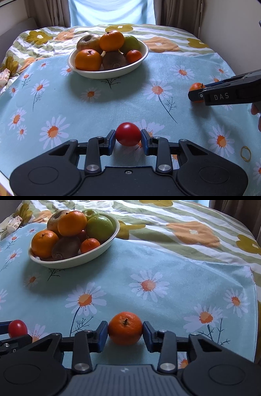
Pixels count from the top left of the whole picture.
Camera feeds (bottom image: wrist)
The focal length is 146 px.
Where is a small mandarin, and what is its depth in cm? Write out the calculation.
Location: (125, 328)
Edge pixels: (125, 311), (125, 345)
Size in pixels = 345 - 311 = 34 px
Actual size ≈ 3.3 cm
Distance = focal length × actual size / size in pixels = 146 × 3.3 / 34 = 14.2 cm
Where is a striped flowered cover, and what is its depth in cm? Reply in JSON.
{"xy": [161, 218], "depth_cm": 73.2}
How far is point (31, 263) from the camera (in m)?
0.27
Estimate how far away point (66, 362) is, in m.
0.14
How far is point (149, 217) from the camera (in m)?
0.73
